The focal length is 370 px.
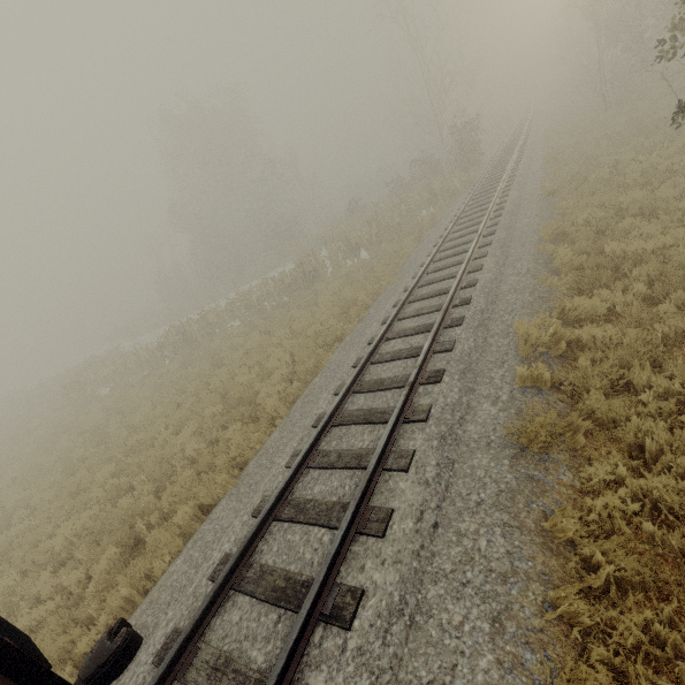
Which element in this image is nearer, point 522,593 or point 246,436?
point 522,593

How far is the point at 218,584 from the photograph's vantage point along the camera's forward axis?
4737mm

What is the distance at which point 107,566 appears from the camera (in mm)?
6936

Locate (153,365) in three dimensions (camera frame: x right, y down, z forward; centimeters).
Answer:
(-1159, 144, 2238)

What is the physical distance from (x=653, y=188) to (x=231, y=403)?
45.8 feet

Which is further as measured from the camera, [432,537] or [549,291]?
[549,291]

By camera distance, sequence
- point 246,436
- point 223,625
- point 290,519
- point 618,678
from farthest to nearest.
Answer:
point 246,436
point 290,519
point 223,625
point 618,678

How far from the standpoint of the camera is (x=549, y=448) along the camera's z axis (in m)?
4.53

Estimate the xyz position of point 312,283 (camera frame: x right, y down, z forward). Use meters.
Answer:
(-1.80, -3.47, 22.05)

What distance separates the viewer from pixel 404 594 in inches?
153

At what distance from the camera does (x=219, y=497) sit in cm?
754

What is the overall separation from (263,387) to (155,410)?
209 inches

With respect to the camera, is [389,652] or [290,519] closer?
[389,652]

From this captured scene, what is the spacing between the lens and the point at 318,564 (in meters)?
4.59

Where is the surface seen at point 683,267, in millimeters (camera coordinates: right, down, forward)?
(6440, -1404, 7107)

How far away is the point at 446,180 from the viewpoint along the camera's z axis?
24994 mm

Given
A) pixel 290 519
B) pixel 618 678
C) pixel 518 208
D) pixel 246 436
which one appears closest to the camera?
pixel 618 678

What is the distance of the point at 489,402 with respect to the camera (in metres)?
5.96

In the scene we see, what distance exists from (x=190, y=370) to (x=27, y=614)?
1115 centimetres

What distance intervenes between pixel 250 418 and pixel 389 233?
51.5ft

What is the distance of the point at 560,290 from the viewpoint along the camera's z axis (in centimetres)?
849

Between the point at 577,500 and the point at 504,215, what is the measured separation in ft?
40.5

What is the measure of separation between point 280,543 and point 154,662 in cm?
192
